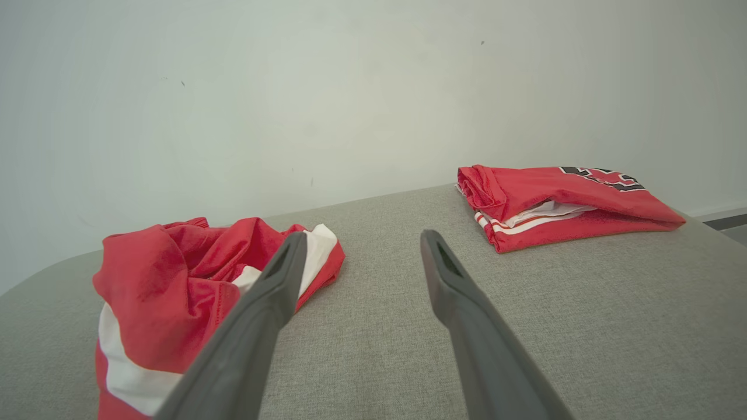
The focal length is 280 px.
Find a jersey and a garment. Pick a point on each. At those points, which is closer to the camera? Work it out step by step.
Jersey: pixel (560, 200), depth ~ 29.2 cm
Garment: pixel (170, 286), depth ~ 19.3 cm
Compare the depths: 19.3 < 29.2
Closer: garment
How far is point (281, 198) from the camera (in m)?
0.647
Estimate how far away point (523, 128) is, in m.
0.576
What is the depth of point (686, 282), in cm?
21.9
